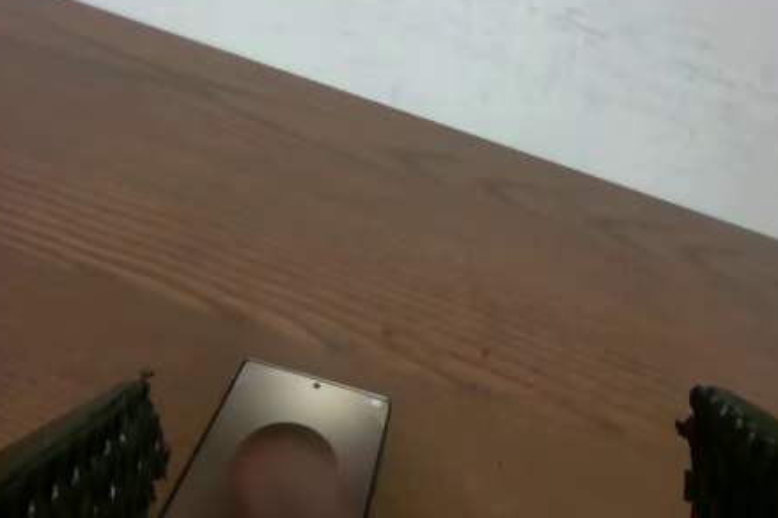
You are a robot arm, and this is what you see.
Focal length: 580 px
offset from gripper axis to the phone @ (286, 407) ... left by 7.0 cm / down by 12.5 cm
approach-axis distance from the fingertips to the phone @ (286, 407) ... 12.9 cm
